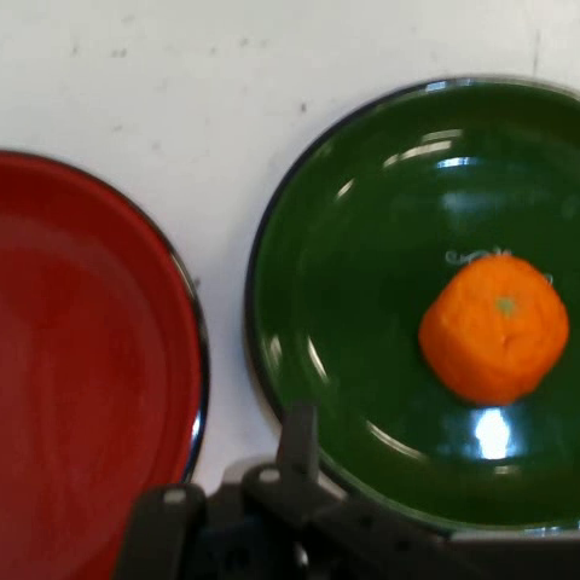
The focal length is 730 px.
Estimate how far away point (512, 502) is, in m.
0.32
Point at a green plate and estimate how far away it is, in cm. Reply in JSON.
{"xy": [352, 243], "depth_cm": 37.6}
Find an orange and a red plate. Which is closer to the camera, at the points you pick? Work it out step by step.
Orange: pixel (494, 326), depth ≈ 31.2 cm
Red plate: pixel (62, 363), depth ≈ 36.1 cm
Comparison: 31.2 < 36.1
Answer: orange
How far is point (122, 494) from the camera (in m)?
0.34
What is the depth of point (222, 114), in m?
0.41
